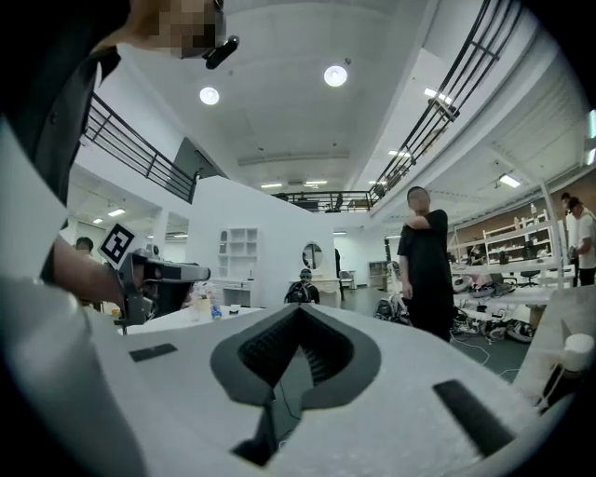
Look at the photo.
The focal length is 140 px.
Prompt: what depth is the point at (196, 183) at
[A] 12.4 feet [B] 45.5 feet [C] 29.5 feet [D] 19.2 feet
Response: [A]

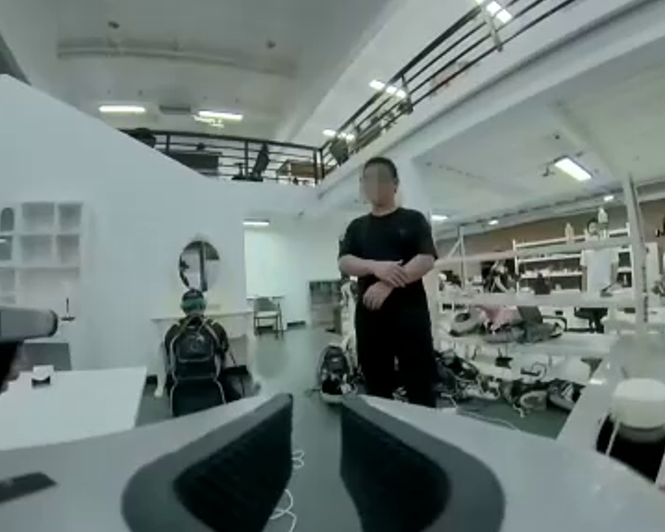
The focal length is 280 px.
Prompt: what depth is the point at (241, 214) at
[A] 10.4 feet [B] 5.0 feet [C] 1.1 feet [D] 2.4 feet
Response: [A]

